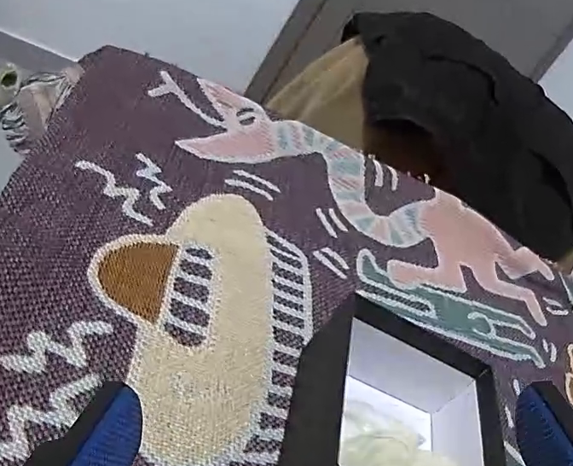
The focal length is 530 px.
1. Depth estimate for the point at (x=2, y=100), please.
about 1.426 metres
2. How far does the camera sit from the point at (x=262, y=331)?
about 0.316 metres
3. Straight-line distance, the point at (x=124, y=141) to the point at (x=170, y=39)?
about 1.438 metres
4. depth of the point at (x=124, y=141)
about 0.378 metres
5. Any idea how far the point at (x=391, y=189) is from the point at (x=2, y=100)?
about 1.391 metres
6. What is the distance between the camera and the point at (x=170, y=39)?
about 1.664 metres
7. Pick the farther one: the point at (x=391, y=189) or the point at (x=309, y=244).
the point at (x=391, y=189)
